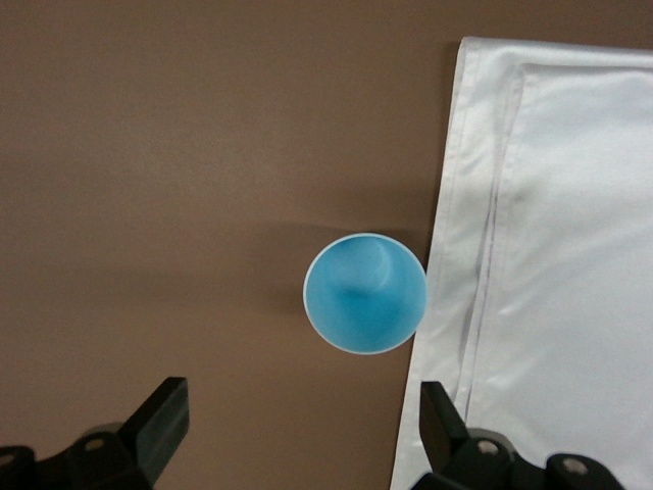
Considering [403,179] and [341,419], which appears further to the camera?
[341,419]

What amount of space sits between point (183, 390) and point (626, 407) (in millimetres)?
370

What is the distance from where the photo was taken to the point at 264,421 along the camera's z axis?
346 mm

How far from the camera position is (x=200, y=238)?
12.64 inches

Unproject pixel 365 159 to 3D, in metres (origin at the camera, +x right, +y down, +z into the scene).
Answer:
(0.028, -0.070, 0.308)

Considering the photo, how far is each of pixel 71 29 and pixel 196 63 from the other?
9.7cm

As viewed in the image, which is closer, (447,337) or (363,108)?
(363,108)

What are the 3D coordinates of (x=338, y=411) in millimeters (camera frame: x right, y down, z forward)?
(7, 141, 343)

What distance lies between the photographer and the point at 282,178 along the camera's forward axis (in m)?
0.312

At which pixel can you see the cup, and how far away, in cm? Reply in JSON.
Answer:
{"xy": [364, 294], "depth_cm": 32.4}

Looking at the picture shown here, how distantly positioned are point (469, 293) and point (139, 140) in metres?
0.291

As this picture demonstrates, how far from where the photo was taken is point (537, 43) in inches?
11.33

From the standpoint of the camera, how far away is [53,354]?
338 millimetres

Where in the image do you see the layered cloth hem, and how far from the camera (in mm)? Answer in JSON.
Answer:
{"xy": [465, 254], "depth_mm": 316}

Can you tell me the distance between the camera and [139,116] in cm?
30.6

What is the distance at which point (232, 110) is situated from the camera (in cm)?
30.4

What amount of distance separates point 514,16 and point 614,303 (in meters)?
0.238

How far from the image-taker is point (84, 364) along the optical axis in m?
0.340
